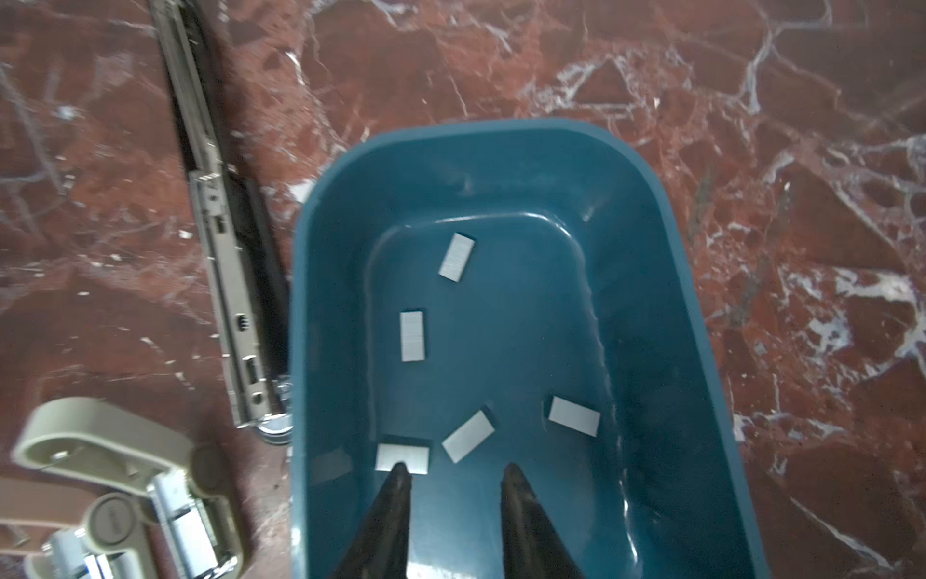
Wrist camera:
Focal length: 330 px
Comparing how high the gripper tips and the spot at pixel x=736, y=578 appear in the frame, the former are higher.
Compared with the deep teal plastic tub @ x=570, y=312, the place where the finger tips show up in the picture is lower.
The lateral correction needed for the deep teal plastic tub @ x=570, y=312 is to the right.
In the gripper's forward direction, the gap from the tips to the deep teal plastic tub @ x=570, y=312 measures 11 cm.
